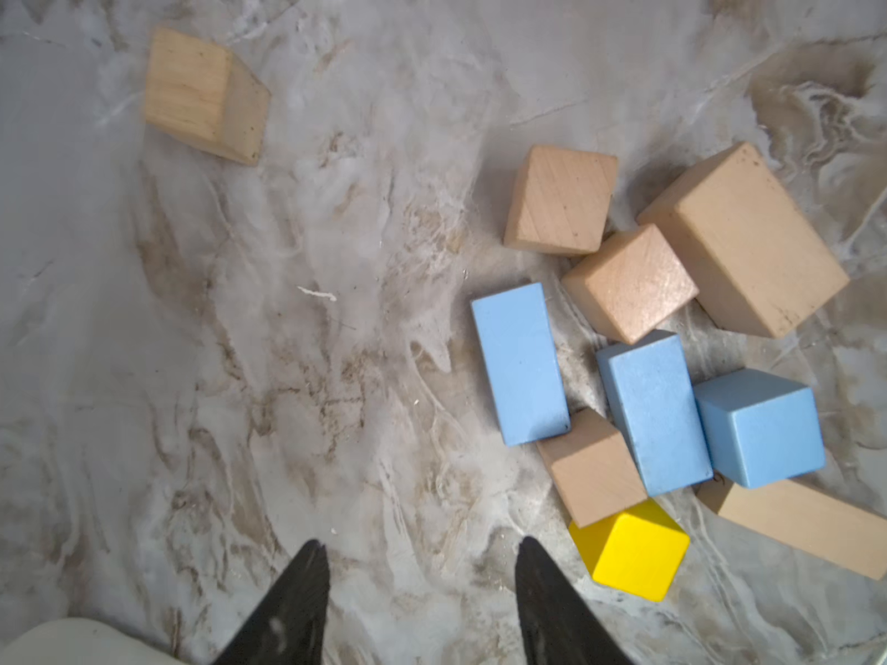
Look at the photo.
Q: how far in front of the tool tip is the wooden cube at 205,98, along the approach
Use centimeters. Number only.
A: 9.1
Q: how far in front of the tool tip is the blue block at 513,312, along the approach
Use centimeters. Number only.
A: 7.7
Q: how far in front of the tool tip is the yellow cube at 635,546, along the approach
Use centimeters. Number only.
A: 3.4
Q: how far in front of the tool tip is the small sky-blue matte building block at 756,409, along the approach
Use centimeters. Number only.
A: 4.8
Q: Looking at this wrist-camera photo, should the end effector go up or down to be pointed right at the blue block at 513,312?
A: up
Q: The yellow cube at 635,546 left of the gripper?
A: Nope
